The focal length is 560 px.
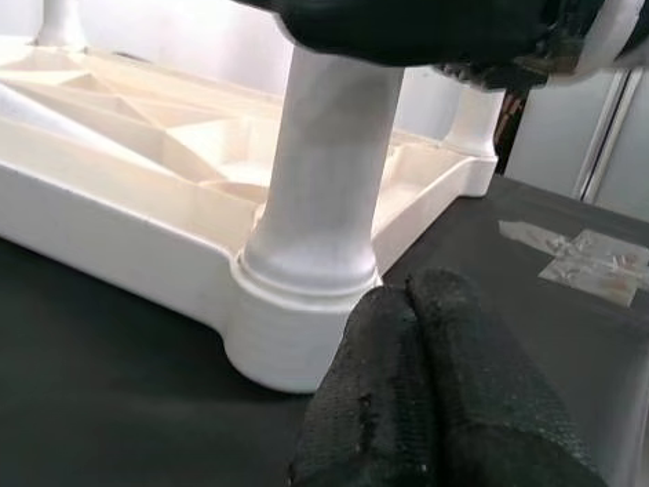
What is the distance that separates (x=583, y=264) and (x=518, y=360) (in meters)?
0.40

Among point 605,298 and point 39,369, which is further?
point 605,298

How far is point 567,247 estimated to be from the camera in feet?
1.51

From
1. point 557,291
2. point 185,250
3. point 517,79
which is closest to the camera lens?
point 517,79

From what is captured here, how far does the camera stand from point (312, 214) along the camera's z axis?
0.20 m

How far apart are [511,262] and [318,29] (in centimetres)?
32.2

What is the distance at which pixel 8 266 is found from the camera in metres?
0.26

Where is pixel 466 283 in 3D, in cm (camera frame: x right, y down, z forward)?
(2.3, 0.6, 8.9)

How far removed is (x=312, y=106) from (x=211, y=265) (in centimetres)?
8.0

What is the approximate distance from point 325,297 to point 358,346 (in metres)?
0.13

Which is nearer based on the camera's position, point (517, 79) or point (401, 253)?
point (517, 79)

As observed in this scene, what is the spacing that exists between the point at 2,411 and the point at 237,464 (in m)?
0.08

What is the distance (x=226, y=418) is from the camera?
0.675 ft

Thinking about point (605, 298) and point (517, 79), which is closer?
point (517, 79)

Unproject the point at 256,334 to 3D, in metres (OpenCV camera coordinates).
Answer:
(-0.025, 0.034, 0.214)

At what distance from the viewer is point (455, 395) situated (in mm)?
64

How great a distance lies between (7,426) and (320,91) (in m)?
0.15

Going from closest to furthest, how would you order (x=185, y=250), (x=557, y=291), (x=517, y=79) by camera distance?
(x=517, y=79) < (x=185, y=250) < (x=557, y=291)

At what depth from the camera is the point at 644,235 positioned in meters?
0.54

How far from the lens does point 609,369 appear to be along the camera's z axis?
29.1cm

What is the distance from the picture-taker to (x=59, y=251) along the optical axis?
0.866ft

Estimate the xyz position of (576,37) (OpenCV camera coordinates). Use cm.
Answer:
(7.2, -5.9, 15.4)

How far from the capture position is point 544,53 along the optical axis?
0.491 feet
